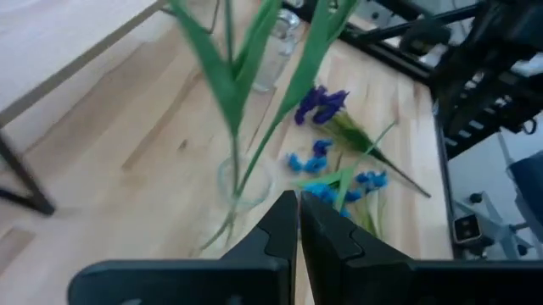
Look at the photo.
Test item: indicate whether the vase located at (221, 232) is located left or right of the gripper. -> Left.
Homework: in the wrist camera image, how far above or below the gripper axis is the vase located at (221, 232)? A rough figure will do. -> 13cm down.
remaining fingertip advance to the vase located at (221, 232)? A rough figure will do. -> 16cm.
